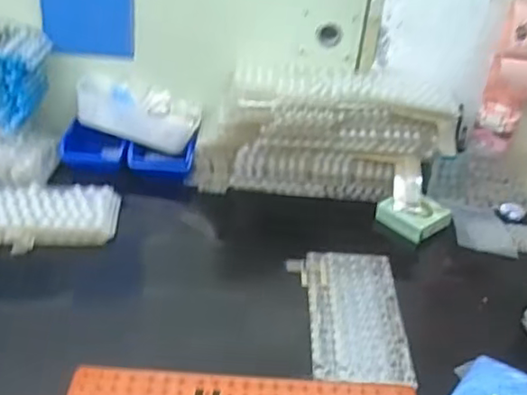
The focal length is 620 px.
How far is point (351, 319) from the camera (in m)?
0.942
